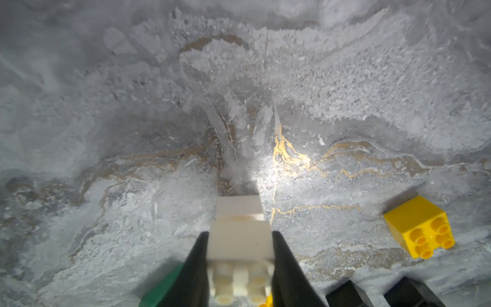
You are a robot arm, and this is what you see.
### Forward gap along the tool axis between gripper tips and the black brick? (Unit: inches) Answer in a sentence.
The fingertips would draw level with the black brick after a forward move of 1.0 inches.

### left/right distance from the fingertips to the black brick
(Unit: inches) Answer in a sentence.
The left-right offset of the black brick with respect to the end effector is 3.9 inches to the right.

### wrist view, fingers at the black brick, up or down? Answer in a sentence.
For the jaws to point directly at the black brick, the camera frame direction is down.

